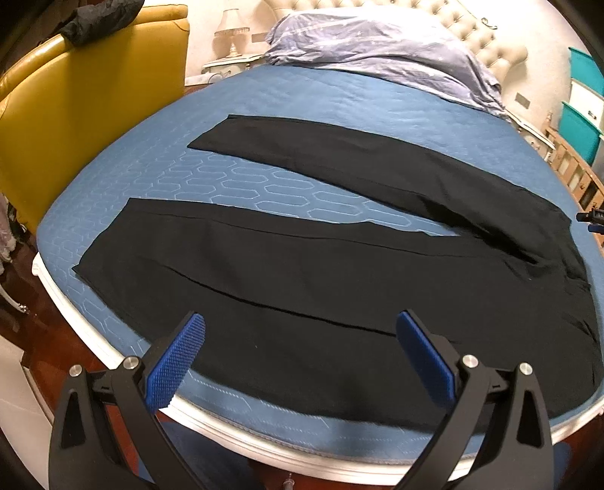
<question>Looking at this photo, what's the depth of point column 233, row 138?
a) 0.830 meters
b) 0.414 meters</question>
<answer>b)</answer>
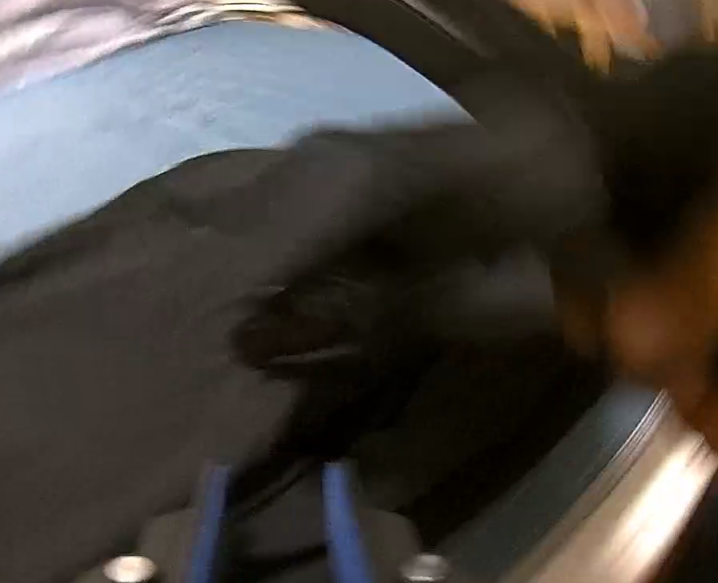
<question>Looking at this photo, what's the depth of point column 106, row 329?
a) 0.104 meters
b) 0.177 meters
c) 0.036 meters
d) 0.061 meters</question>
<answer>b)</answer>
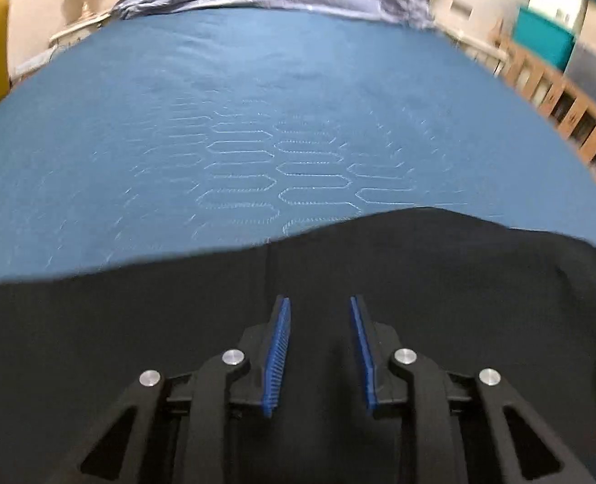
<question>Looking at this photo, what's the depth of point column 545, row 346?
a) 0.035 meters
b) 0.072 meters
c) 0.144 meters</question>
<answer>c)</answer>
